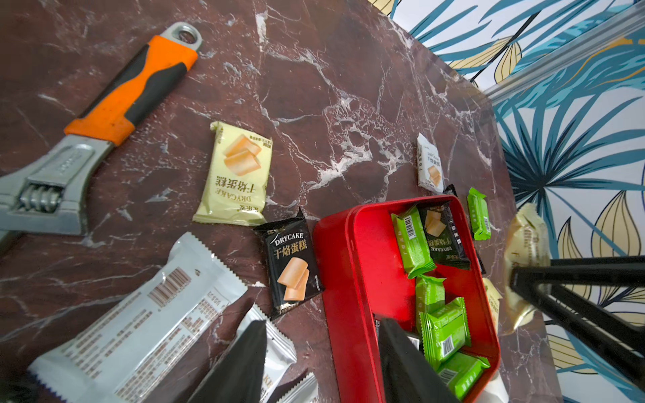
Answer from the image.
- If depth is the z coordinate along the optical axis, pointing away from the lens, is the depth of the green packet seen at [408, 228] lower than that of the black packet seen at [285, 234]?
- No.
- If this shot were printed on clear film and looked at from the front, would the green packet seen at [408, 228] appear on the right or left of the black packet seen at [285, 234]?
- Right.
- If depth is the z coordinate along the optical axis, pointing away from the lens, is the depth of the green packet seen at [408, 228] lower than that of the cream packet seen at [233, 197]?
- No.
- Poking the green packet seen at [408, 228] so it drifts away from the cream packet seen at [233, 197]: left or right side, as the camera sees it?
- Left.
